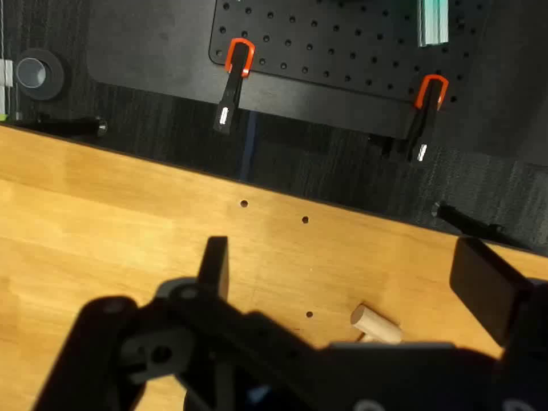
Out of the surface at (288,87) and the surface at (32,69), which is closer in?
A. the surface at (32,69) B. the surface at (288,87)
B
which is nearer, the surface at (310,140) or the surface at (361,122)
A. the surface at (361,122) B. the surface at (310,140)
A
Please tell me whether the surface at (150,183) or the surface at (319,151) is farther from the camera.
A. the surface at (319,151) B. the surface at (150,183)
A
